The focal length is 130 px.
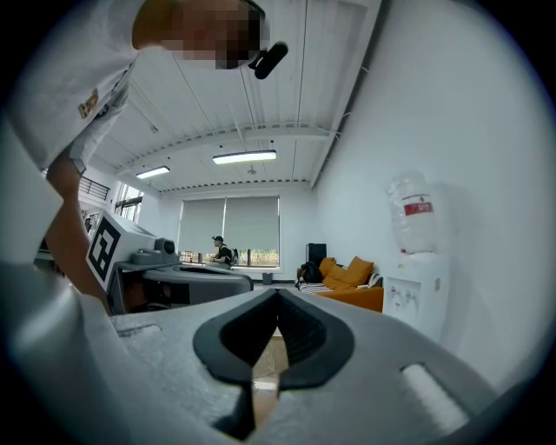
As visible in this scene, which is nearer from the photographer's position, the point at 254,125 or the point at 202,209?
the point at 254,125

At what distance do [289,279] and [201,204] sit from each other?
3.730m

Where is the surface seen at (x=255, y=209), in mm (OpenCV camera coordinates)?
(-715, -385, 4004)

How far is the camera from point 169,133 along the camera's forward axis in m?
1.776

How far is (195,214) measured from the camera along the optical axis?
13.116 ft

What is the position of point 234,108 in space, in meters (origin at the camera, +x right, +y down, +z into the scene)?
(-0.690, -1.759, 1.583)

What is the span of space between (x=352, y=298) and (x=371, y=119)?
185.9 cm

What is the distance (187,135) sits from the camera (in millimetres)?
1932

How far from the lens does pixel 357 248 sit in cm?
157.1

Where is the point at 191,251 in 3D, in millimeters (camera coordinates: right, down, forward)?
(-2872, 963, 3796)

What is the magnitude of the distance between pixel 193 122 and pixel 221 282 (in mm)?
2785

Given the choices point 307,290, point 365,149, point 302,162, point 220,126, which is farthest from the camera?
point 302,162

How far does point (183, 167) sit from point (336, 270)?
163.43 inches

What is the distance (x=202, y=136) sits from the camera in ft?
6.683

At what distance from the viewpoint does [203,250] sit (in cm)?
379.7

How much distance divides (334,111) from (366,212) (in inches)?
65.88

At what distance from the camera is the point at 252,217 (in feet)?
13.010

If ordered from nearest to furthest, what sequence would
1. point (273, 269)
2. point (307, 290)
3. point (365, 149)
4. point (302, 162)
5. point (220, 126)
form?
point (365, 149), point (307, 290), point (220, 126), point (302, 162), point (273, 269)

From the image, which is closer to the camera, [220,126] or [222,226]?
[220,126]

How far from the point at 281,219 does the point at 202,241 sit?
2.623 metres

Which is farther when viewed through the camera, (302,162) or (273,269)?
(273,269)

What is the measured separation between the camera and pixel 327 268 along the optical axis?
2186mm

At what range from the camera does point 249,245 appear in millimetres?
3838
